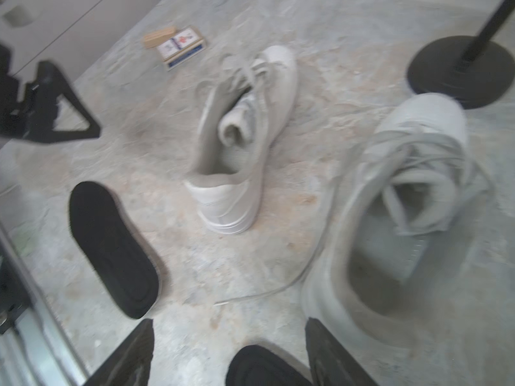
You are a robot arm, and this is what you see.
Does sliding the black insole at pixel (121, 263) across to the shoe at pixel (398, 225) bring it closer to the camera or take it farther from the camera?
Answer:
closer
Which sideways direction is away from the black insole for the gripper, left or right?
Answer:
right
If the robot picked up the shoe, would it need to carry it left or right to reach the black insole?
Answer:
left
